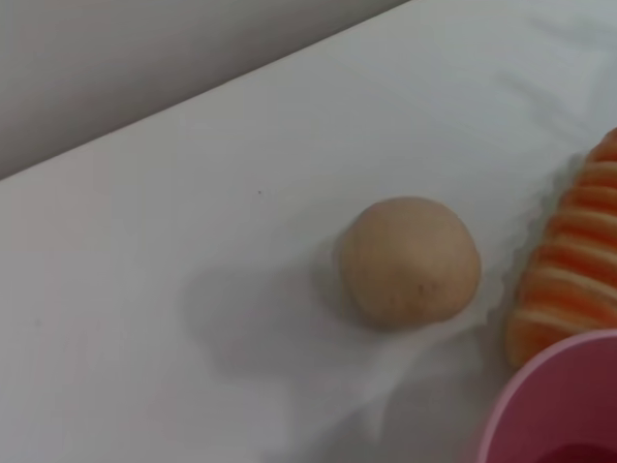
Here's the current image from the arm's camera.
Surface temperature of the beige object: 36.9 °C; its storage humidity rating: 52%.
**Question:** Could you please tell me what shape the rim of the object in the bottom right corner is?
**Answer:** Curved, apparently round

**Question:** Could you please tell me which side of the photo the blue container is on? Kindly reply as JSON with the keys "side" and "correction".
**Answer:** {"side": "right", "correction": "The container is pink, not blue."}

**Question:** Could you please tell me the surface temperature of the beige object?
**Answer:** The surface temperature of the beige object is 36.9 °C.

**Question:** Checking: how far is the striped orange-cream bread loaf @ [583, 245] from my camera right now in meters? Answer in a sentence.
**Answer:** The z-distance from the camera to the striped orange-cream bread loaf @ [583, 245] is 0.275 m.

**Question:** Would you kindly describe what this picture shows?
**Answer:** A rounded beige object sits on a white surface, with a ridged orange and cream object and part of a pink, cup-like container to its right.

